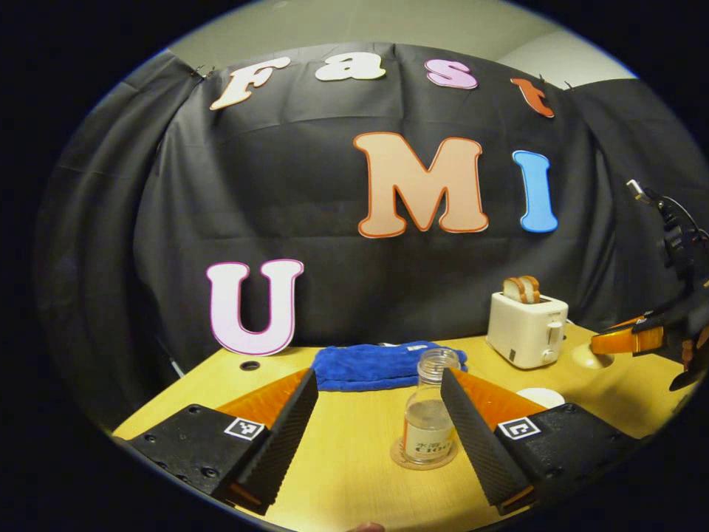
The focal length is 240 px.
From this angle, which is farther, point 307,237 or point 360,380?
point 307,237

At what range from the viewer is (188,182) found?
56.6 cm

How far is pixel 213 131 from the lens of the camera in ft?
1.803

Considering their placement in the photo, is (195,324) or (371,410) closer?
(371,410)

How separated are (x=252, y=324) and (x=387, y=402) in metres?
0.454

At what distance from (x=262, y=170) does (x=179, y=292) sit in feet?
1.658

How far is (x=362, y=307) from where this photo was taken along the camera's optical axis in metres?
0.606

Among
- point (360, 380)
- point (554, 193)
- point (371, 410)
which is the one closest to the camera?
point (371, 410)

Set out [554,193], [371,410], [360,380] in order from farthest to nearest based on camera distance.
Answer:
[554,193]
[360,380]
[371,410]

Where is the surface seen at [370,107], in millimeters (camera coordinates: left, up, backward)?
(-29, 507, -525)

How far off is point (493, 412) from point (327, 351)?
47.1cm

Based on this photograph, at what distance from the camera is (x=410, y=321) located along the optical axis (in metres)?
0.611

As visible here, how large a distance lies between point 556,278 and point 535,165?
42.9 centimetres

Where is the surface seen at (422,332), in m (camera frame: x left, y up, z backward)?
(-0.188, -0.210, -0.614)

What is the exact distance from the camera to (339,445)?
9.22 inches

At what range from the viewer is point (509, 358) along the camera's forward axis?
401mm

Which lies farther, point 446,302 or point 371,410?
point 446,302

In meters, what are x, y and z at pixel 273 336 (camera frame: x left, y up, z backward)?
(0.206, -0.198, -0.545)

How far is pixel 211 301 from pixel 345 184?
0.503 meters

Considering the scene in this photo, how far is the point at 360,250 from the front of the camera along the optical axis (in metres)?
0.582

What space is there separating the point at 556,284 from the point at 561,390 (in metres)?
0.459

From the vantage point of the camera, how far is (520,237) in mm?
555

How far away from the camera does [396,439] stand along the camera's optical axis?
24.3 cm
